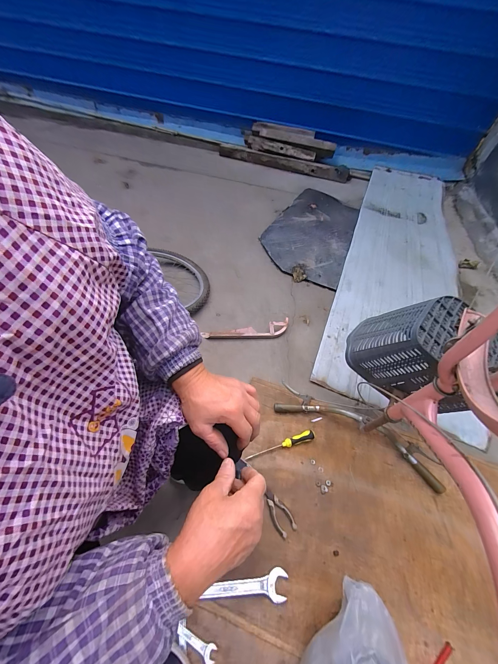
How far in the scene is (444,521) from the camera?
0.738 m

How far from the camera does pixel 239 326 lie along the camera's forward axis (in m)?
1.172

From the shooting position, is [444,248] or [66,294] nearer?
[66,294]

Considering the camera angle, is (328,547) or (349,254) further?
(349,254)

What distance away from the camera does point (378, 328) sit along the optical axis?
28.06 inches

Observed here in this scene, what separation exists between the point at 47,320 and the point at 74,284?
3.1cm

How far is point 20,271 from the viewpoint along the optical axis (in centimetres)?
15.5

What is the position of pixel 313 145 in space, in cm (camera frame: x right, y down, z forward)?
(58.1, -167.8, 226.6)

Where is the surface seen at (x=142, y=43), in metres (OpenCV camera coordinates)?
(-0.086, -0.233, 0.204)

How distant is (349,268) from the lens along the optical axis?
1473mm

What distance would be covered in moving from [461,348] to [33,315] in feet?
1.805

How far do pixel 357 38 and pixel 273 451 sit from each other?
8.771 ft

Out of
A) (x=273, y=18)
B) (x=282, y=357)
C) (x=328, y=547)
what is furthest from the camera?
(x=282, y=357)

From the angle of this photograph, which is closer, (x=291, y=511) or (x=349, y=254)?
(x=291, y=511)

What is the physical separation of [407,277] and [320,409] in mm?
1045

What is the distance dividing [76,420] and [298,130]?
273.8 cm

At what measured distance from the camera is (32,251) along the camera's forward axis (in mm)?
161

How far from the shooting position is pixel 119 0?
5.97 inches

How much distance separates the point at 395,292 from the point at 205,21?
1.456 meters

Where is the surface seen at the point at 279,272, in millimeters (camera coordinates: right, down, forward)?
(168, -331, 1396)

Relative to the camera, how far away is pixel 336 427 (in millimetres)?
882

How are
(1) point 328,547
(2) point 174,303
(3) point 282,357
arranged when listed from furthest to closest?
1. (3) point 282,357
2. (1) point 328,547
3. (2) point 174,303

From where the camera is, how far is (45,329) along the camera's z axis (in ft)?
0.558
